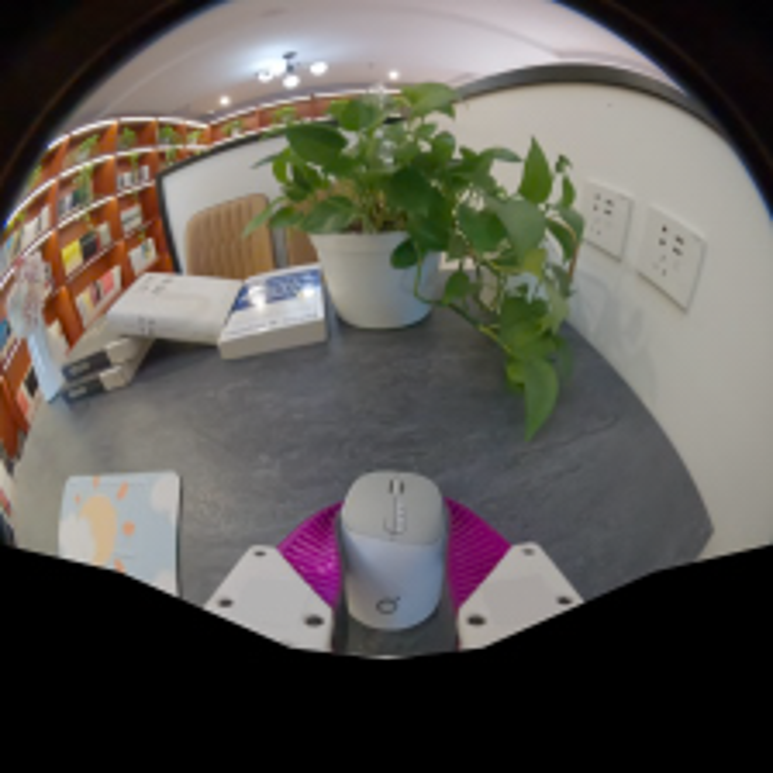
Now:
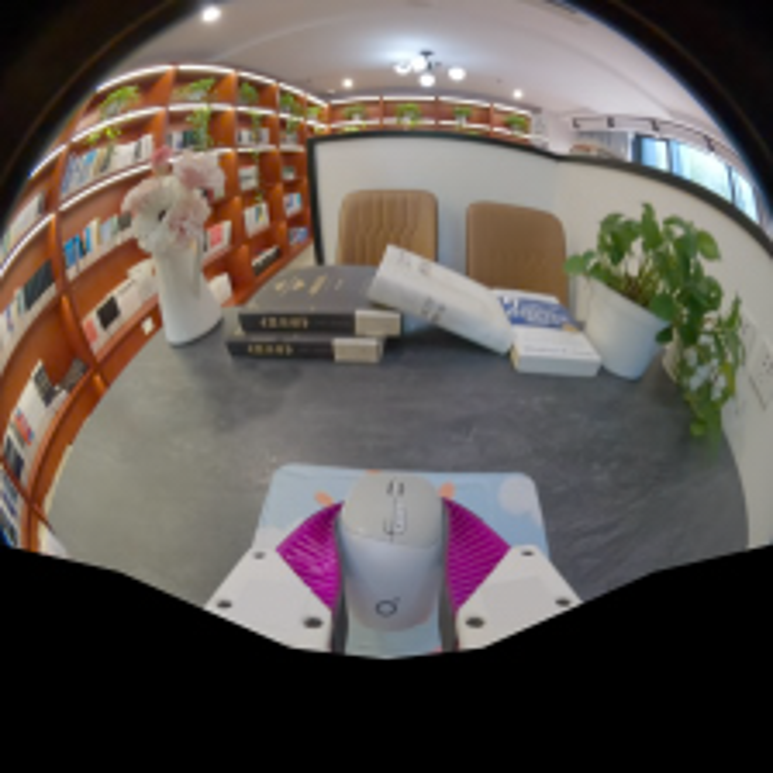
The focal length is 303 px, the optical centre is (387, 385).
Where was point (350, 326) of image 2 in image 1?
[107, 358]
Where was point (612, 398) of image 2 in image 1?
[342, 361]
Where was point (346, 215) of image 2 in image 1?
[190, 237]
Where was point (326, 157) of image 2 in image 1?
[171, 186]
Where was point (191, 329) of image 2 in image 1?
[54, 386]
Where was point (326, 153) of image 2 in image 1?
[172, 183]
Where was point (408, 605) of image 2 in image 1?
moved
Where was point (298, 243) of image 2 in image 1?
hidden
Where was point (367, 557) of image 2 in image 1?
moved
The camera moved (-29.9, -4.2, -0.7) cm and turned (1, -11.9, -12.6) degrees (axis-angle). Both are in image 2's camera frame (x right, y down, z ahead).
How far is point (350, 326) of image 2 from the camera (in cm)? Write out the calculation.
In image 1: (107, 358)
Lens distortion: too large to triangulate
Estimated depth: about 39.7 cm
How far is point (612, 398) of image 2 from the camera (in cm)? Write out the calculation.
In image 1: (342, 361)
Lens distortion: too large to triangulate
Estimated depth: about 34.5 cm
